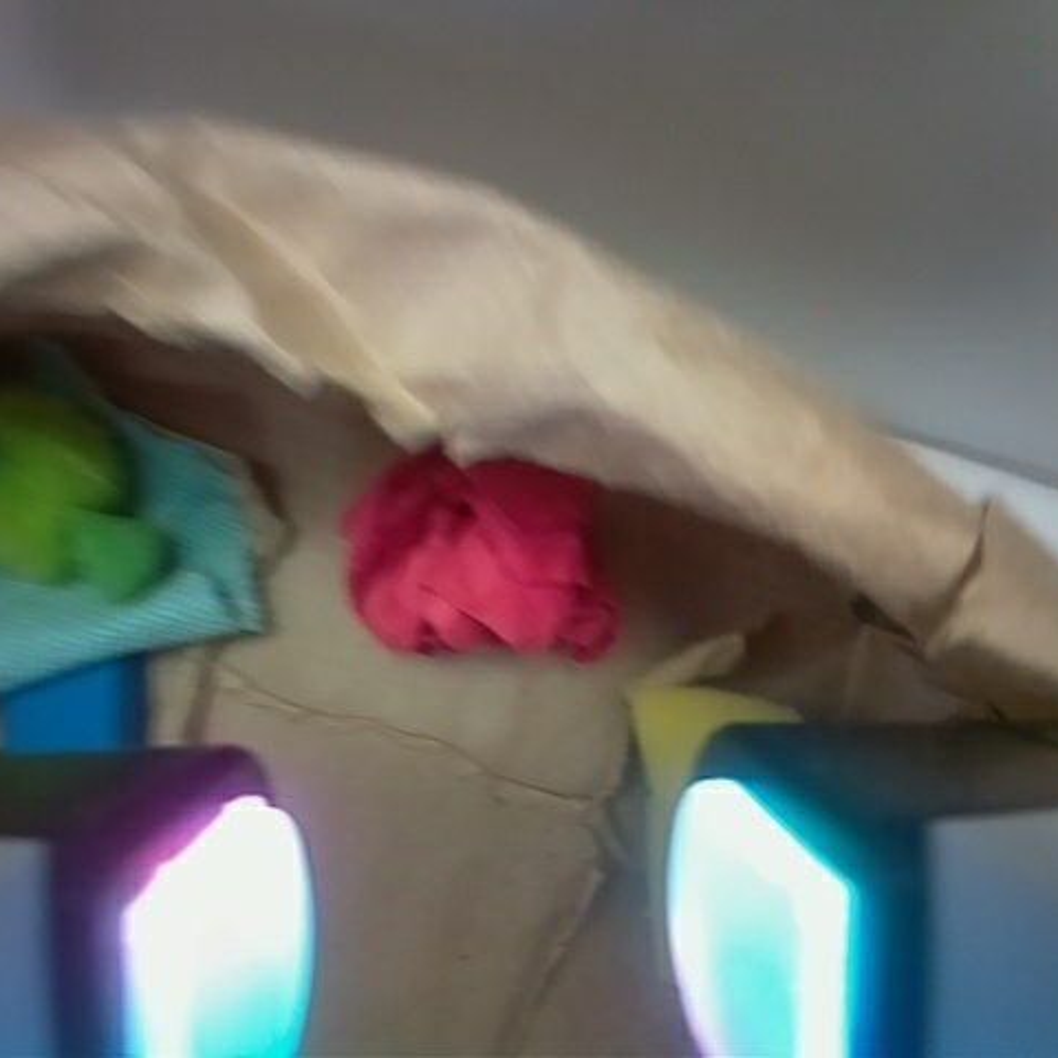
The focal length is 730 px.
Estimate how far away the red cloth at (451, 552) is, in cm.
15.7
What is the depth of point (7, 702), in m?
0.162
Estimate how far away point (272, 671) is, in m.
0.182
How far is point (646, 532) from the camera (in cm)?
17.8
